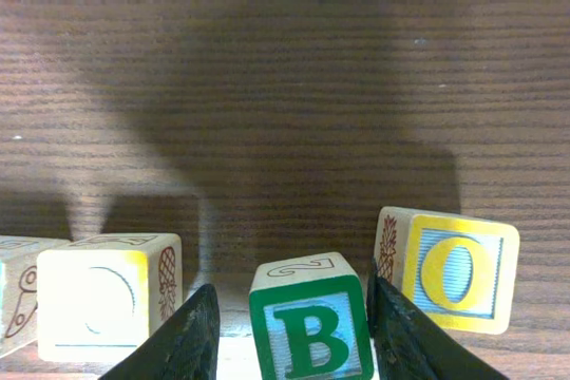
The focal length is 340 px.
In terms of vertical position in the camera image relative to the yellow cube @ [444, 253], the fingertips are further down.
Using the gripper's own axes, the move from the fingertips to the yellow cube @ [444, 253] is 1.7 inches right, 0.7 inches up and 0.2 inches forward.
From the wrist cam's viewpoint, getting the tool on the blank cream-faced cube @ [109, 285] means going up.
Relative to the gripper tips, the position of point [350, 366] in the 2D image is lower.
